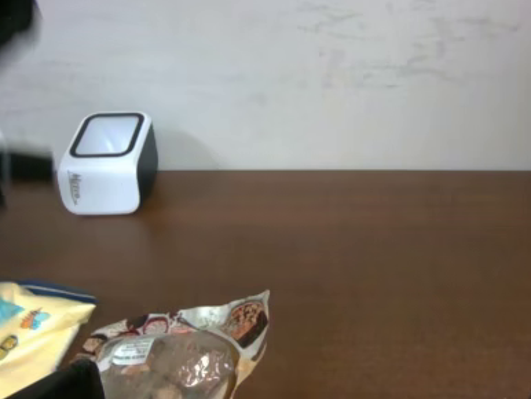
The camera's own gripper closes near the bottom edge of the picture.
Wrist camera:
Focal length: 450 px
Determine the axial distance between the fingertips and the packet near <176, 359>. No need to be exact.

Around 15 centimetres.

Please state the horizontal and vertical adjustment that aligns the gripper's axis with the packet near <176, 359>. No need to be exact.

9 centimetres to the left, then 13 centimetres down.

